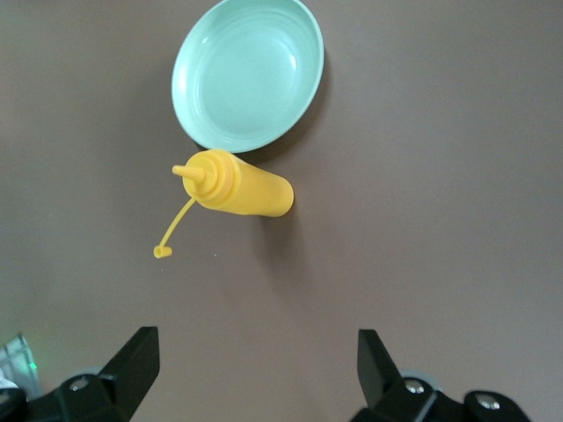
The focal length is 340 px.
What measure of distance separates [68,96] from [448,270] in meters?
0.608

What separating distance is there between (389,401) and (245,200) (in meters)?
0.212

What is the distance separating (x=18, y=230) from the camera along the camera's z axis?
560 millimetres

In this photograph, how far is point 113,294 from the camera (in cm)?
47.3

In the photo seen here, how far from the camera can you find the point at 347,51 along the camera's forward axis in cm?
38.3

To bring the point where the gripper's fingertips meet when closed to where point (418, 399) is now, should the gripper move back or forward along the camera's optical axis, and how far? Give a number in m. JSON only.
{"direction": "back", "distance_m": 0.067}

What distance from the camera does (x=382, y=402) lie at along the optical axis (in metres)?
0.096

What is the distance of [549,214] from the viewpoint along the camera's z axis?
0.980ft

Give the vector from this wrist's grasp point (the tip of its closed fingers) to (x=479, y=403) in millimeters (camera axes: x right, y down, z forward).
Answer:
(65, -6, -70)

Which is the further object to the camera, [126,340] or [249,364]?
[126,340]

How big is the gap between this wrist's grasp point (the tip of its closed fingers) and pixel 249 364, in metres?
0.252

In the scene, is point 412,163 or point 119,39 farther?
point 119,39

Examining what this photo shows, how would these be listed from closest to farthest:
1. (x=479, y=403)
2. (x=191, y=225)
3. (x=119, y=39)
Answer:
(x=479, y=403), (x=191, y=225), (x=119, y=39)

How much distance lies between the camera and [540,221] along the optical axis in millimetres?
300

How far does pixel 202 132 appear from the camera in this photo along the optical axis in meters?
0.426

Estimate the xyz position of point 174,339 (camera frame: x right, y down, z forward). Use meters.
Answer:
(-0.138, 0.161, 0.428)

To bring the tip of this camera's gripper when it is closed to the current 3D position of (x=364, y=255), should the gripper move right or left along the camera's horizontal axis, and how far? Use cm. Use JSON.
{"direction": "right", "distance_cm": 9.5}

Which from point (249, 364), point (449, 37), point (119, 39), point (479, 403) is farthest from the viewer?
point (119, 39)

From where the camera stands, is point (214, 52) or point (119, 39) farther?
point (119, 39)

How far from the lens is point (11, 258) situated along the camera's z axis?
560 millimetres

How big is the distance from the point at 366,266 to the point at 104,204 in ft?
1.258

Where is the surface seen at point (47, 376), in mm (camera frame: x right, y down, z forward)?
(-353, 246, 503)

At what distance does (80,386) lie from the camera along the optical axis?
0.103m

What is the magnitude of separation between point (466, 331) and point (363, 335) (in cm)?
22.9

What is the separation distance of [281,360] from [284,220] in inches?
6.08

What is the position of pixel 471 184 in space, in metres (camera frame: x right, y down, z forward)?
(0.180, -0.027, 0.323)

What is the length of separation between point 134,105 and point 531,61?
486 millimetres
